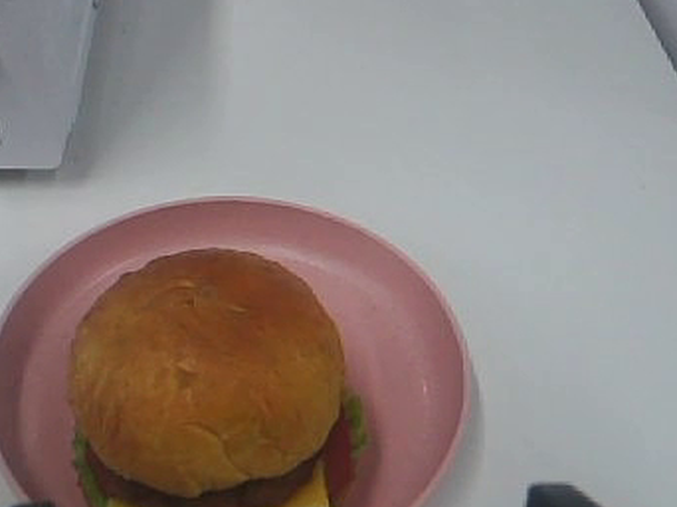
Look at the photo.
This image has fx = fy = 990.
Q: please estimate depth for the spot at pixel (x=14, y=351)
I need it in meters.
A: 0.424 meters
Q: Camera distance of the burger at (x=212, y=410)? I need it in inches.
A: 12.8 inches
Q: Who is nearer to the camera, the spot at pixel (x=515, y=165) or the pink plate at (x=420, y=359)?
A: the pink plate at (x=420, y=359)
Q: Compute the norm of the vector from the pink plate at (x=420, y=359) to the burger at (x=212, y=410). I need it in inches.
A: 5.7 inches
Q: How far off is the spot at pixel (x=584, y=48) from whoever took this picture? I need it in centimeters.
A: 66.6 centimeters
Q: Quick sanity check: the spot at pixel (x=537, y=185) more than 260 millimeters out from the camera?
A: yep
